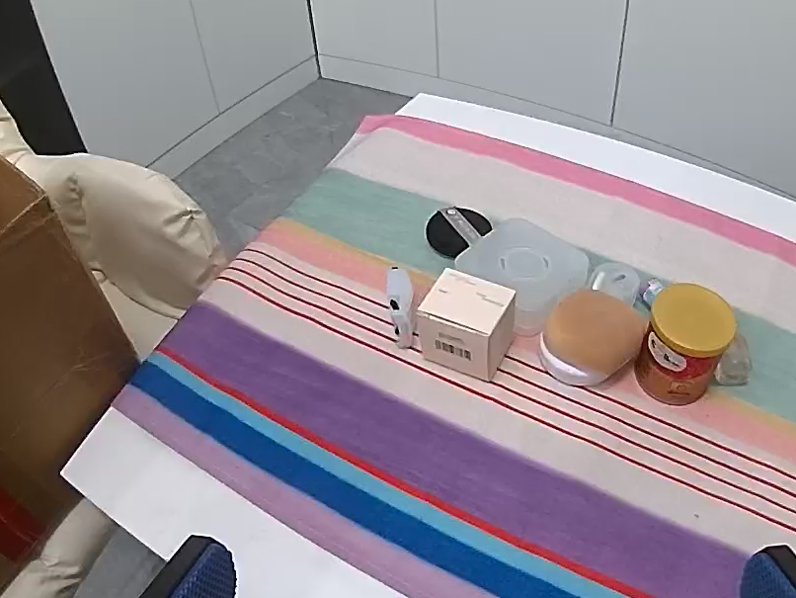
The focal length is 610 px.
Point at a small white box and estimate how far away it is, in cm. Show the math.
Location: (467, 324)
Edges: (449, 368), (480, 279)
Size in the image = sqrt((480 - 449)^2 + (368 - 279)^2) = 94 px
Physical size: about 6.2 cm
Depth = focal length * physical size / size in the image = 610 * 6.2 / 94 = 40.2 cm
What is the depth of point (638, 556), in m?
0.338
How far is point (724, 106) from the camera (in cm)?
110.0
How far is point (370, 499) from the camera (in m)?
0.360
